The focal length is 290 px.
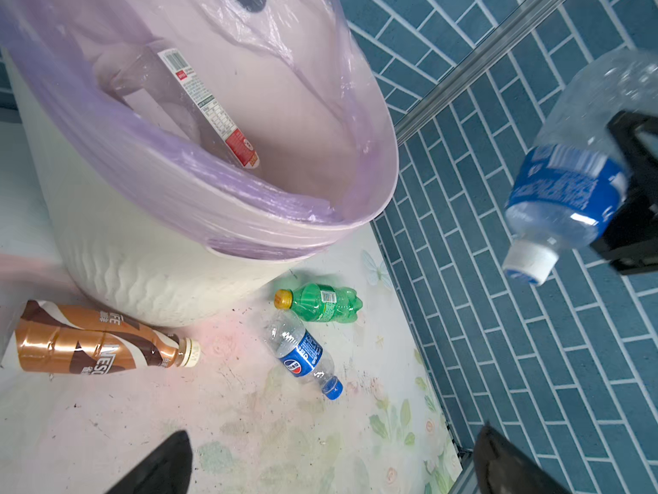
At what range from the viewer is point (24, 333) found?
24.3cm

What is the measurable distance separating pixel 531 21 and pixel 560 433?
71.8 cm

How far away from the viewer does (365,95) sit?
0.981 feet

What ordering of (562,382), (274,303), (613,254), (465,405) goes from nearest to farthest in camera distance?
1. (613,254)
2. (274,303)
3. (562,382)
4. (465,405)

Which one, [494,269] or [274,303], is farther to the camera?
[494,269]

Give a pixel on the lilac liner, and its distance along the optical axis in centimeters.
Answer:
(270,202), 14.2 centimeters

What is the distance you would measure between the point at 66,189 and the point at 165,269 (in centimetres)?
6.7

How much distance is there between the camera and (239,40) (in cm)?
31.0

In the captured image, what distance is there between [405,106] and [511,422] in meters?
0.691

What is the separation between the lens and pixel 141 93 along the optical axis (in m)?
0.300

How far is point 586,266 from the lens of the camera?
50.3cm

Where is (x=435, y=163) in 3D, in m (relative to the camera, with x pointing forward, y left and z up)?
(0.691, -0.249, 0.179)

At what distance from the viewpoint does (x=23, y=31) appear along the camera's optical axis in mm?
109

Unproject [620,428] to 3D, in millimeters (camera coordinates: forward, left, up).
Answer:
(474, -511, -294)

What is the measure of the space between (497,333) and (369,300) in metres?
0.286

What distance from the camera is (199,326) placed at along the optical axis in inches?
15.43

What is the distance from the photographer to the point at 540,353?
55.5 centimetres

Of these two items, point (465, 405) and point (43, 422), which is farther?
point (465, 405)
